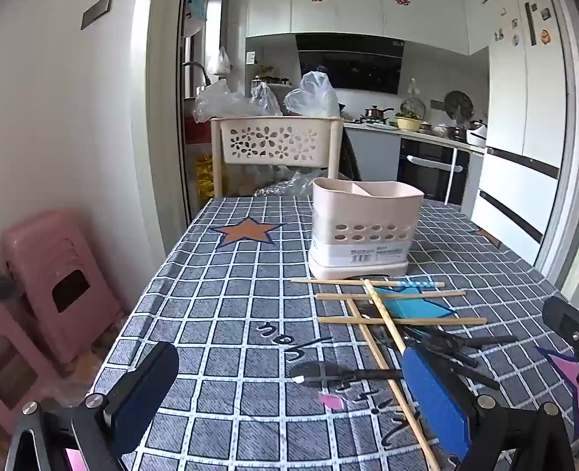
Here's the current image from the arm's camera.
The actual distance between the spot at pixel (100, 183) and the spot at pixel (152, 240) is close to 29 cm.
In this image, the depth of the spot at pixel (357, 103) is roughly 218 cm.
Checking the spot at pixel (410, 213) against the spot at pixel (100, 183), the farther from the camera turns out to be the spot at pixel (100, 183).
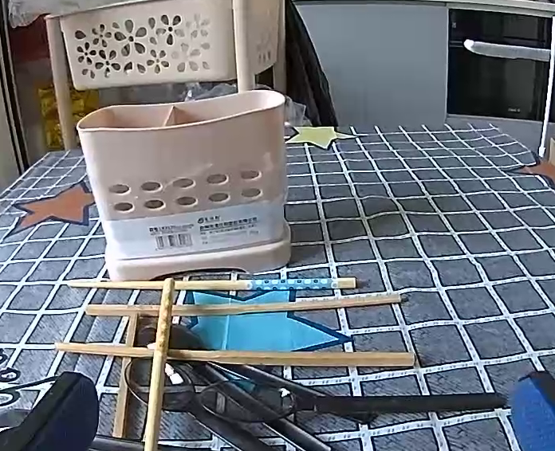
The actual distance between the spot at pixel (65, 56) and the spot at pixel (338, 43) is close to 135 cm.
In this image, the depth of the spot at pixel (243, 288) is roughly 37 cm.
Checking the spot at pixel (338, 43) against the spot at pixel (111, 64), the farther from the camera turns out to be the spot at pixel (338, 43).
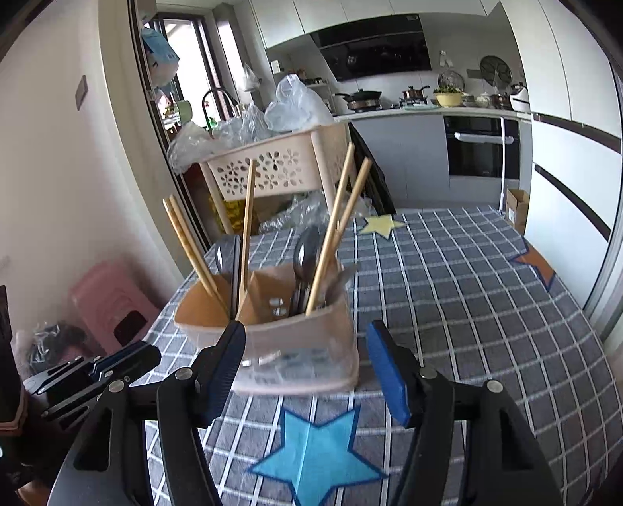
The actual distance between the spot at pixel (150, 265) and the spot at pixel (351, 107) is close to 175 cm.
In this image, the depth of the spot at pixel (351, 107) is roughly 167 cm.
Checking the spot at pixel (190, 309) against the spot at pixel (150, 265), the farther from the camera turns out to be the spot at pixel (150, 265).
